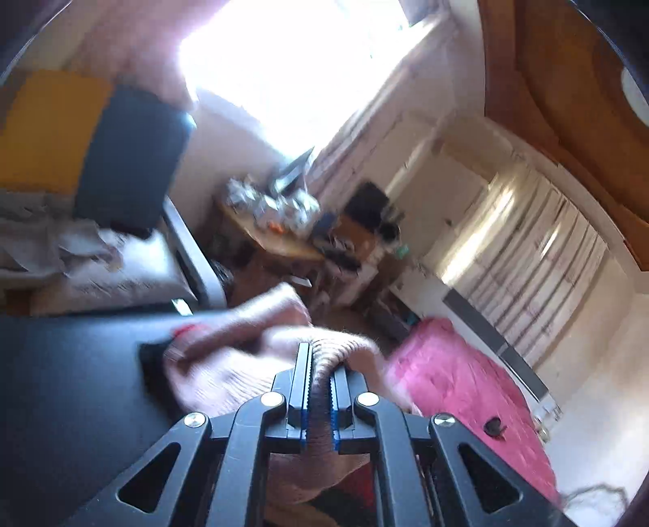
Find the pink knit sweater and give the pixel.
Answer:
[227,365]

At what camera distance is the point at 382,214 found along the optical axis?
224.5 centimetres

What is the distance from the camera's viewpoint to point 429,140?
81.67 inches

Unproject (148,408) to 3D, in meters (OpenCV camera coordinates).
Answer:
(-0.241, 0.180, 0.265)

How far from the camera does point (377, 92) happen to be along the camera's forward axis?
44.72 inches

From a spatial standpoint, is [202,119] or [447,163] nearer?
[202,119]

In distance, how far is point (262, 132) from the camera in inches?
43.26

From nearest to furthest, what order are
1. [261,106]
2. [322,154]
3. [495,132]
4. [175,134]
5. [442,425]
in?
[442,425]
[175,134]
[261,106]
[322,154]
[495,132]

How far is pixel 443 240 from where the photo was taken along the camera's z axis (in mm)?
2413

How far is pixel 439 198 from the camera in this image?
7.802 feet

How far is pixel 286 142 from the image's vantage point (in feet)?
4.095

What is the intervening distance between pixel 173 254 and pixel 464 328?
8.281 feet

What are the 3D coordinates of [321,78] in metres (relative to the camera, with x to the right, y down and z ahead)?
(0.023, -1.102, 1.022)

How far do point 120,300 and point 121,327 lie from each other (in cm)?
23.2

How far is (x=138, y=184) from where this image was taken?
24.21 inches

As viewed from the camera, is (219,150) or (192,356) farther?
(219,150)

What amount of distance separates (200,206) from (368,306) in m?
1.870

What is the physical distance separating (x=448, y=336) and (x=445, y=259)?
98.1 cm
